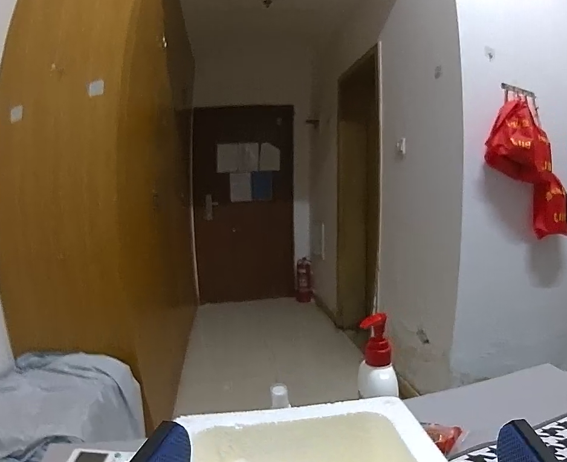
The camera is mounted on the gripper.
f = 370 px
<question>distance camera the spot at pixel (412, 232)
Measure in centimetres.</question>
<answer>about 174.4 centimetres</answer>
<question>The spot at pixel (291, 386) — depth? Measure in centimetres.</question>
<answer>about 204.8 centimetres</answer>
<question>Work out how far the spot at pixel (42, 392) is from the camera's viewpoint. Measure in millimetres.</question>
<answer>about 1009 millimetres</answer>
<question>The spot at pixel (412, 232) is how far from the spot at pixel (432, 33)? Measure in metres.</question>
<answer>about 0.993 metres</answer>
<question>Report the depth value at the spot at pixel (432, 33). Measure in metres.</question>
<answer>about 1.471 metres</answer>
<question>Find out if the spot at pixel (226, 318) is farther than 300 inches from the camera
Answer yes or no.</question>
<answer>no</answer>
